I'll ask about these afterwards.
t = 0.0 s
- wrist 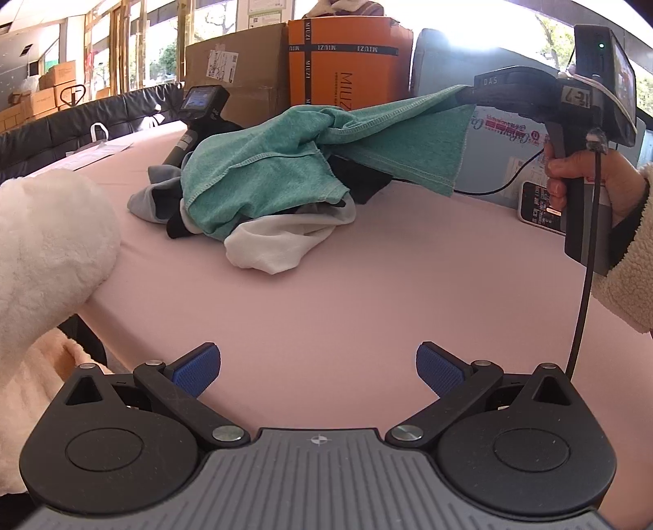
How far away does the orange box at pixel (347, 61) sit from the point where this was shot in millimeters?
The orange box at pixel (347, 61) sits about 421 mm away.
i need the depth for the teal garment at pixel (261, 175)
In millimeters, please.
285 mm from the camera.
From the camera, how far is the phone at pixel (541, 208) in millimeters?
411 mm or so.
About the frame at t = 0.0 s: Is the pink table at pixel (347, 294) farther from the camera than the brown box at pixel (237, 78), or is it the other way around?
the brown box
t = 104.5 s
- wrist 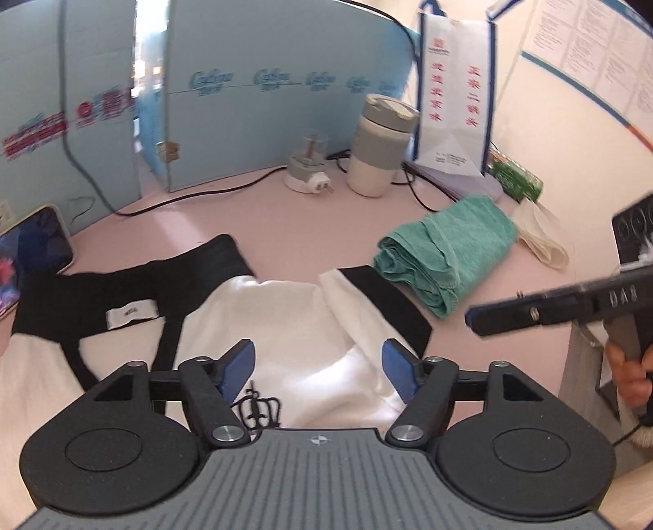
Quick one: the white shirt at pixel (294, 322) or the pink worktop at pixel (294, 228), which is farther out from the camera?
The pink worktop is further.
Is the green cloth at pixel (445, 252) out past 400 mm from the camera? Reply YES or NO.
NO.
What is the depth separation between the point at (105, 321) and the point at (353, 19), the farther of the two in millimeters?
The point at (353, 19) is farther by 113 mm.
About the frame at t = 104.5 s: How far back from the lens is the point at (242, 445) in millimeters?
Estimated at 56 mm.
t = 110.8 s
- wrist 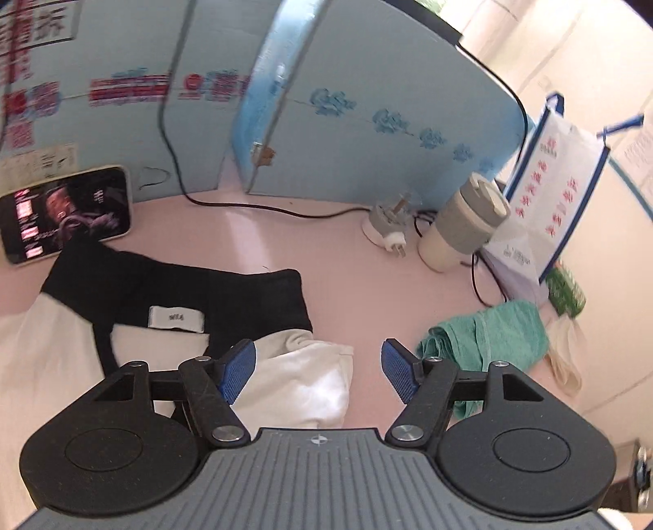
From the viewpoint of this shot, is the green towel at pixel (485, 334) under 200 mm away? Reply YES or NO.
NO.
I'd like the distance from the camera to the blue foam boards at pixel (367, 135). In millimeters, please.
It's about 351 mm away.
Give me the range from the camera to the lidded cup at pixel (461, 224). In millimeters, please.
About 374 mm.
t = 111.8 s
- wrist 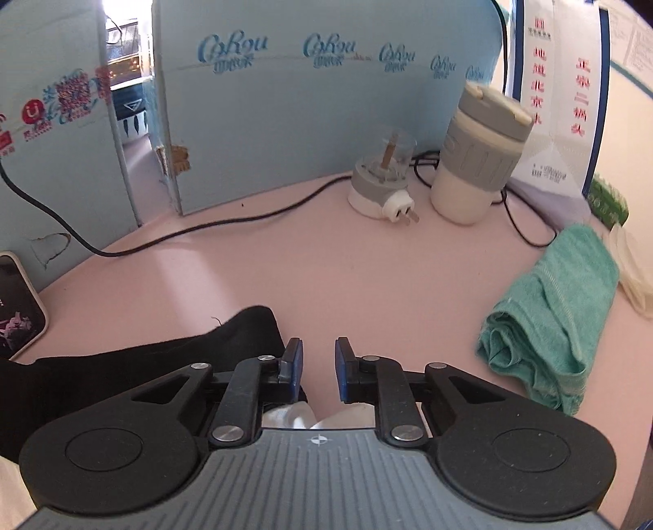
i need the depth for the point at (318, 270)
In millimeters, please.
Around 246 mm.
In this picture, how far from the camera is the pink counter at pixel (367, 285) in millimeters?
About 242 mm.
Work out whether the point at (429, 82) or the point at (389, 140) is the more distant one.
The point at (429, 82).
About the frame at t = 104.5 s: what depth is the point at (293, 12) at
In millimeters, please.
About 279 mm.
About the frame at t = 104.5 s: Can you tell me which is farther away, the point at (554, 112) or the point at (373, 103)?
The point at (554, 112), by depth.
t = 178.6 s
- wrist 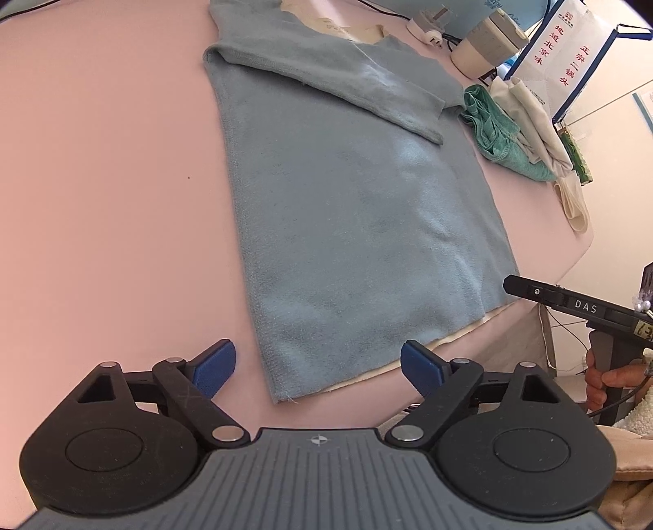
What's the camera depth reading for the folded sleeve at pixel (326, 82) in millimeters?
Approximately 221 mm.
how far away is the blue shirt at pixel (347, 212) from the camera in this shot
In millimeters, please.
208 mm.
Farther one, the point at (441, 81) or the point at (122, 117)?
The point at (441, 81) is farther.
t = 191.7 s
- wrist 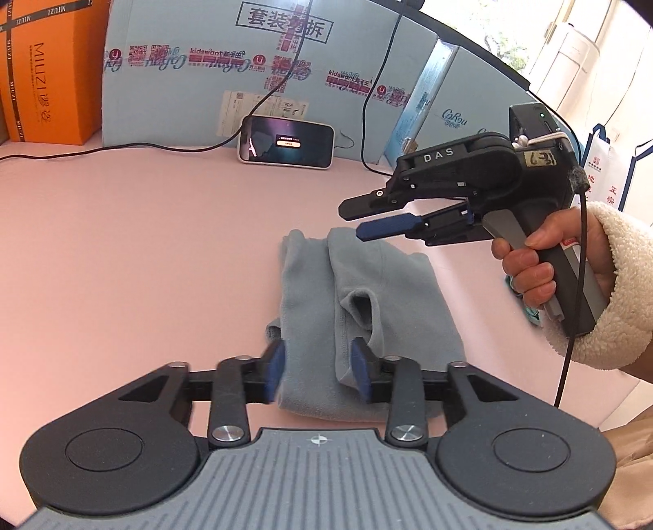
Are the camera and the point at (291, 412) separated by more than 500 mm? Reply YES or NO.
NO.
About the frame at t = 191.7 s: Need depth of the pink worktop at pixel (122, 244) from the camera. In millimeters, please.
I'd estimate 255 mm.
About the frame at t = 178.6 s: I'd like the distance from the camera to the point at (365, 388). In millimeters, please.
The depth is 185 mm.
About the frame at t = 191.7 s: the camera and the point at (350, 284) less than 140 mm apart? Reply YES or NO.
NO.
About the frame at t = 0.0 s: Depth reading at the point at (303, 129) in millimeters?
Its depth is about 294 mm.
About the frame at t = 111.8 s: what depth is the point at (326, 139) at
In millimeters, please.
Around 293 mm.
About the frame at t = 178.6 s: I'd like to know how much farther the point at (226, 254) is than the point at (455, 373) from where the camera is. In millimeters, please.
by 82 mm
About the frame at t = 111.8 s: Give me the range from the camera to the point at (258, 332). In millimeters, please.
Around 179 mm.
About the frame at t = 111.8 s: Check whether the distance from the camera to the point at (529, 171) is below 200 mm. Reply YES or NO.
NO.
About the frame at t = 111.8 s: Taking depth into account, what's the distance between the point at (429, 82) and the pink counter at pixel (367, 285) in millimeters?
approx 267 mm
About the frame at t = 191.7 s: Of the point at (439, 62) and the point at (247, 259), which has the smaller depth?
That would be the point at (247, 259).
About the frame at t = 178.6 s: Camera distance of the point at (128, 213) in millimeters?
Close to 148 mm.
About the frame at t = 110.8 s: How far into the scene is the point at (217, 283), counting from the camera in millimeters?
The point at (217, 283) sits about 274 mm away.
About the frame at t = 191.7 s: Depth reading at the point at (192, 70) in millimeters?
About 314 mm.
